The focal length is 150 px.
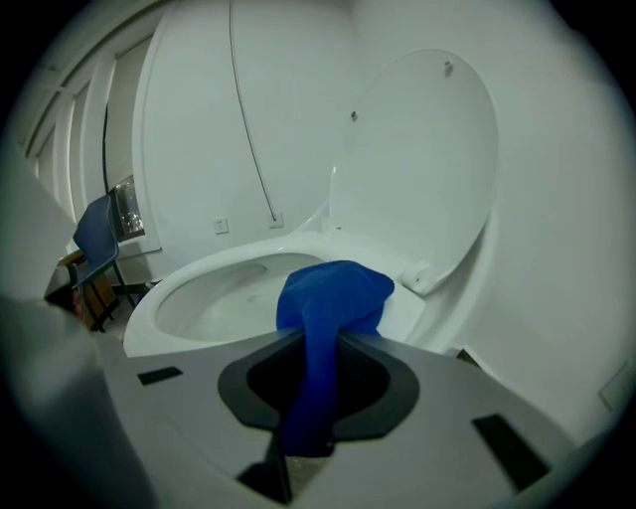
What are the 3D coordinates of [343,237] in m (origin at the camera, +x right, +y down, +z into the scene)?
(0.048, -0.039, 0.319)

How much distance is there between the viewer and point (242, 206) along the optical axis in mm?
796

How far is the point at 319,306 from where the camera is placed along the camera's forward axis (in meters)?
0.10

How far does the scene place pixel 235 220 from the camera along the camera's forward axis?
817 millimetres

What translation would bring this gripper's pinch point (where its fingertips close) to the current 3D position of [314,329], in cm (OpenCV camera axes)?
(0.3, -0.4, -1.3)

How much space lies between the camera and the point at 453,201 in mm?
137

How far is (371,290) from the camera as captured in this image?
0.12 m

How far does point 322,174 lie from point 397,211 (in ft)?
2.34

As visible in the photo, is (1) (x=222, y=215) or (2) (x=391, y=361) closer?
(2) (x=391, y=361)

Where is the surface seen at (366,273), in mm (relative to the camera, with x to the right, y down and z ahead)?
(38, 16, 123)

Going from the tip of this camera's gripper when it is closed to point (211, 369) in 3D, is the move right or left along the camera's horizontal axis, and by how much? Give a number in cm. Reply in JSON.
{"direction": "left", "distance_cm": 3.5}

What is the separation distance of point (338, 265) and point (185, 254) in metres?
1.17

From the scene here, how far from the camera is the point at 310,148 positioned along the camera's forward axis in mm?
737

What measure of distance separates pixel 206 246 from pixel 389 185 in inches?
41.44

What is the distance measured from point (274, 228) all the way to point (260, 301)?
24.70 inches

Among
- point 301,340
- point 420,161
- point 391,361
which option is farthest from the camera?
point 420,161

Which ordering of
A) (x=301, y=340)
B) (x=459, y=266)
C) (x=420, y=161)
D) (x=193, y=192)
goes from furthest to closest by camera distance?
1. (x=193, y=192)
2. (x=420, y=161)
3. (x=459, y=266)
4. (x=301, y=340)

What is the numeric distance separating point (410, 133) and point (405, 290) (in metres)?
0.25

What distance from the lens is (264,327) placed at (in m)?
0.28

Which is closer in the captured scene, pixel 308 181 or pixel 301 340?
pixel 301 340

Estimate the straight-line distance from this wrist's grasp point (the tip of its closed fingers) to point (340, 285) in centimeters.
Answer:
3.7

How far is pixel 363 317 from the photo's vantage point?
110mm

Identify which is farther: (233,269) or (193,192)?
(193,192)

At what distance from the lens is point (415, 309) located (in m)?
0.12

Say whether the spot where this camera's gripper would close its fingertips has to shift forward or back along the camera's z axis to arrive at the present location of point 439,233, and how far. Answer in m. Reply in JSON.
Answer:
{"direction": "forward", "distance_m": 0.050}

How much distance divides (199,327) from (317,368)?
29.8 centimetres

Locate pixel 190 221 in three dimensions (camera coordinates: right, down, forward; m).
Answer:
(-0.819, -0.214, 0.754)
